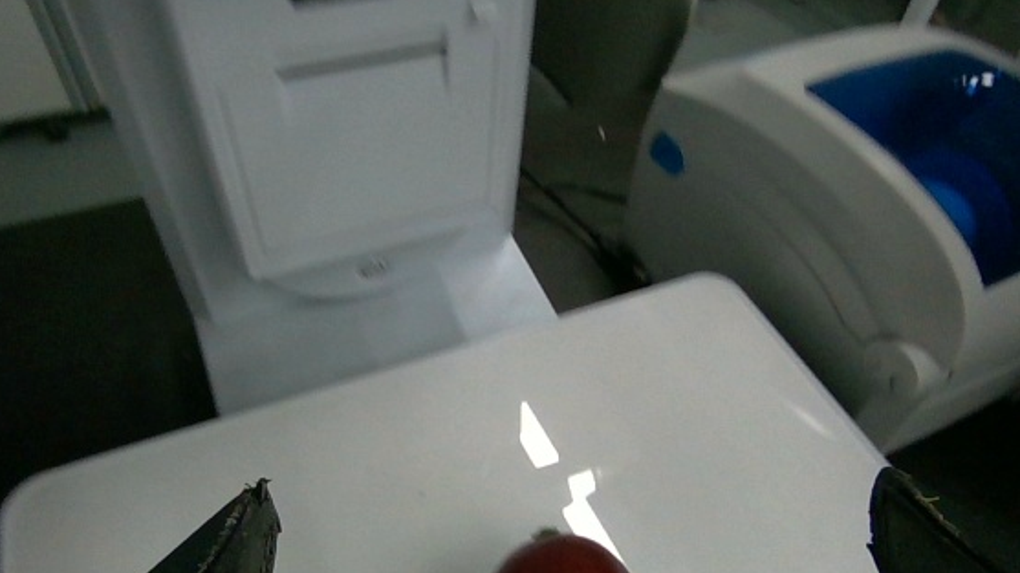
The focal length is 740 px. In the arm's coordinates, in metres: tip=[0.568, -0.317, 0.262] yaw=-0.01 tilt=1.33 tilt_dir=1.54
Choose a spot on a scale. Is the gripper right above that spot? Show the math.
Scale: at (358, 497)
Spot straight below the gripper: below the picture
Error right in the picture ~ -0.060 m
Error up in the picture ~ 0.125 m
Picture right, in the arm's axes = (cos(yaw), sin(yaw)) = (cos(-0.01), sin(-0.01)) = (1.000, -0.010)
Picture up, in the arm's axes = (-sin(yaw), cos(yaw)) = (0.010, 1.000)
Move = error right * picture right + error up * picture up = -0.060 * (1.000, -0.010) + 0.125 * (0.010, 1.000) = (-0.059, 0.126) m
Goal = tip + move = (0.568, -0.317) + (-0.059, 0.126) = (0.509, -0.191) m
Length of the move = sqrt((-0.059)**2 + 0.126**2) = 0.139 m
Lined up (within 0.02 m)? 0.139 >= 0.02, so no
